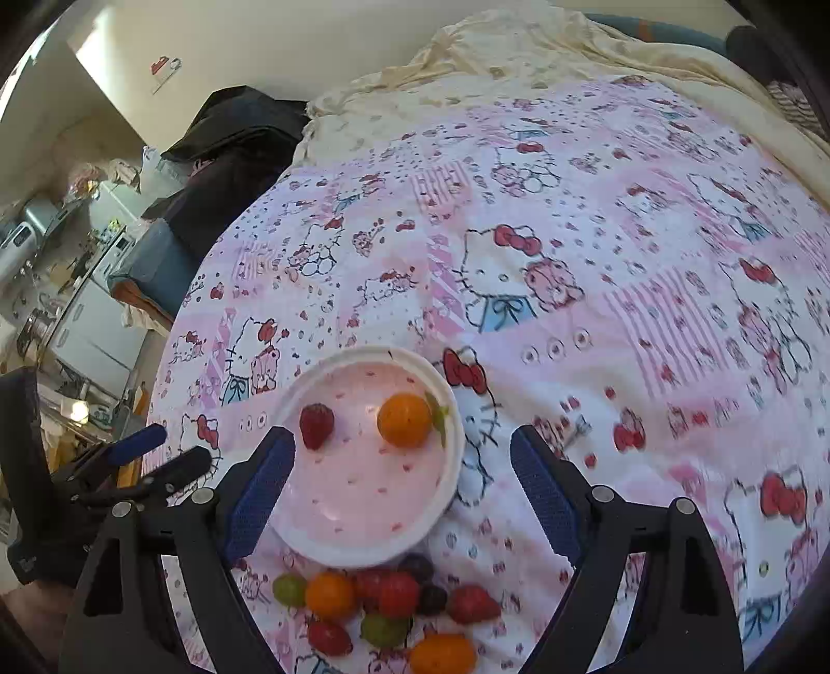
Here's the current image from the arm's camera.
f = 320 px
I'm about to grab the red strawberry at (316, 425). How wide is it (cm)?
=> 3.3 centimeters
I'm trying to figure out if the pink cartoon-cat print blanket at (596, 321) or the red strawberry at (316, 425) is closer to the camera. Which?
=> the pink cartoon-cat print blanket
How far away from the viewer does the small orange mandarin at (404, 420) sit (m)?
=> 0.238 meters
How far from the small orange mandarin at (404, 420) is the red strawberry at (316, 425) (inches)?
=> 3.5 inches
